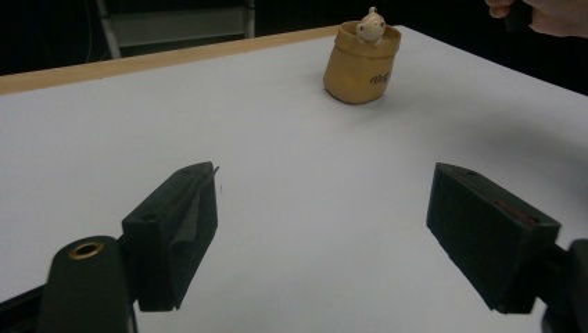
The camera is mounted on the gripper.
the spot at x=537, y=144 observed depth:
35 centimetres
camera range to the spot at x=376, y=182:
27 centimetres
spatial distance the spot at x=569, y=269 to the spot at x=376, y=182:
21 centimetres
lens-to-spot at x=569, y=269 distance:
6 centimetres
Distance (the spot at x=537, y=144, the spot at x=246, y=271):
36 centimetres
depth reading for the spot at x=456, y=211:
9 centimetres
